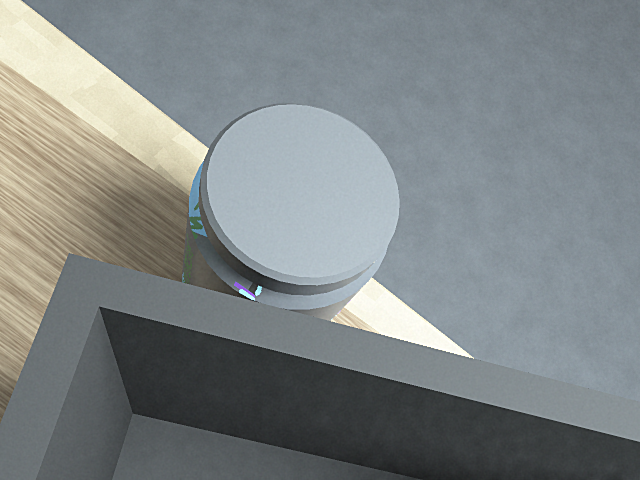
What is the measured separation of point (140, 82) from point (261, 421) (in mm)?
1082

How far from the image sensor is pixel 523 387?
0.446 feet

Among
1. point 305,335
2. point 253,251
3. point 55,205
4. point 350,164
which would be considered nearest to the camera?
point 305,335

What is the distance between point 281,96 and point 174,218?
3.199ft

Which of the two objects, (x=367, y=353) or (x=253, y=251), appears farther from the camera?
(x=253, y=251)

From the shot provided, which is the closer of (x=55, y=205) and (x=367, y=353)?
(x=367, y=353)

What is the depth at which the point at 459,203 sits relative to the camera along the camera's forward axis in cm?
124.9

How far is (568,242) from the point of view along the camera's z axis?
4.186ft

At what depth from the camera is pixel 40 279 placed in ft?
0.938

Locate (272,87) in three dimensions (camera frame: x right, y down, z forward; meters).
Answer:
(-0.097, -0.311, 1.250)

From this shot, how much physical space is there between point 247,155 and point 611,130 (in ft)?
4.681

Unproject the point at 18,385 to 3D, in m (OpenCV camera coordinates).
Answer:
(-0.055, 0.027, 0.112)

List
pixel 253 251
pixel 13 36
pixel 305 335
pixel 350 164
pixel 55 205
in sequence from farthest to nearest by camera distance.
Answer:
1. pixel 13 36
2. pixel 55 205
3. pixel 350 164
4. pixel 253 251
5. pixel 305 335

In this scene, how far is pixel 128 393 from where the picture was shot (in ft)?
0.717

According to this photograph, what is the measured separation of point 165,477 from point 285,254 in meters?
0.129

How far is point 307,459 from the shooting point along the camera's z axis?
28.0 centimetres

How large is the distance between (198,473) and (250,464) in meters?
0.023

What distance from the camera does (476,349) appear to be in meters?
1.132

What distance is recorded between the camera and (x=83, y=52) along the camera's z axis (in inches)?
13.37

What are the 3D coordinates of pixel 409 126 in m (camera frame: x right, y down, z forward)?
(0.189, -0.240, 1.294)

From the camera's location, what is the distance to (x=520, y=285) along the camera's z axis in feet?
3.963

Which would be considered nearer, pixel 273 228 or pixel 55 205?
pixel 273 228

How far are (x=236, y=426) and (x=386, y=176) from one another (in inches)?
4.53
